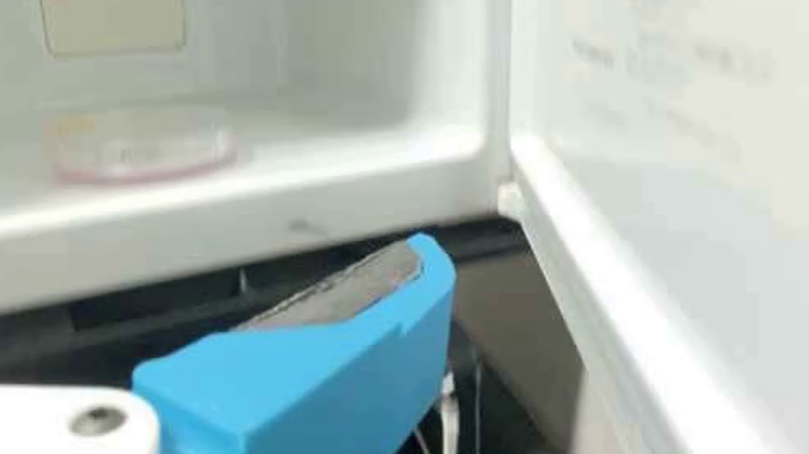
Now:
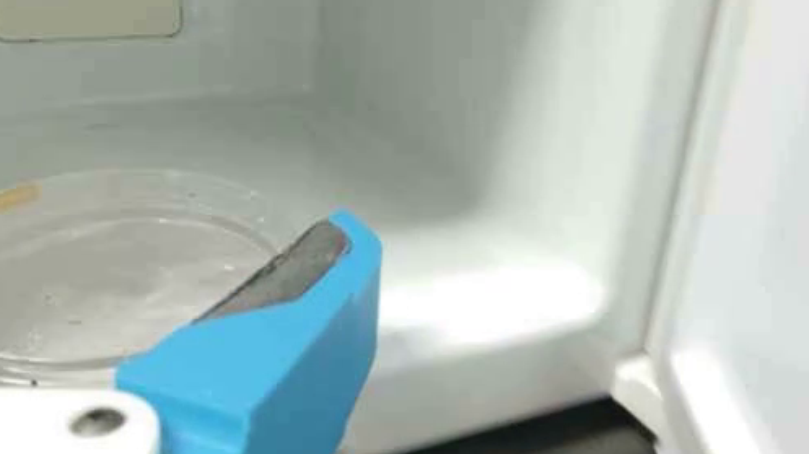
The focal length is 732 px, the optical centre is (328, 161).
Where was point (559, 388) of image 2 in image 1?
[459, 203]
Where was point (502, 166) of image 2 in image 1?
[416, 85]
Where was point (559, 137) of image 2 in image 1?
[445, 50]
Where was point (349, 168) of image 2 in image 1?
[316, 114]
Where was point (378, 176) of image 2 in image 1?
[337, 115]
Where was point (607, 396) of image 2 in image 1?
[495, 214]
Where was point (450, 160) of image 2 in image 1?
[385, 96]
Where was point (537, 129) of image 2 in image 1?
[433, 50]
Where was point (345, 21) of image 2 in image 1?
[307, 24]
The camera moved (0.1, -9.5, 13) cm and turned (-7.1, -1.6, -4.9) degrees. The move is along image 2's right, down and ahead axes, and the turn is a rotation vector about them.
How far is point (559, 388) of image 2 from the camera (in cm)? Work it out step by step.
In image 1: (459, 203)
Lens distortion: small
With the camera's turn undone = (459, 203) rotated by (7.1, 1.6, 4.9) degrees = (480, 124)
Disparity in y = 124 - 388 = -264 px
Pixels from centre = 124 - 161 = -37 px
Depth = (focal length · move down - pixels from centre · move ahead) / disparity = (732 · (-9.5) - (-37) · 13) / (-264) = (-6954 - (-481)) / (-264) = -6473 / (-264) = 24.5 cm
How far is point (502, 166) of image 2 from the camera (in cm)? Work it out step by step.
In image 1: (416, 85)
Lens distortion: small
With the camera's turn undone = (416, 85) rotated by (7.1, 1.6, 4.9) degrees = (449, 0)
Disparity in y = 0 - 166 = -166 px
Pixels from centre = 0 - 161 = -161 px
Depth = (focal length · move down - pixels from centre · move ahead) / disparity = (732 · (-9.5) - (-161) · 13) / (-166) = (-6954 - (-2093)) / (-166) = -4861 / (-166) = 29.3 cm
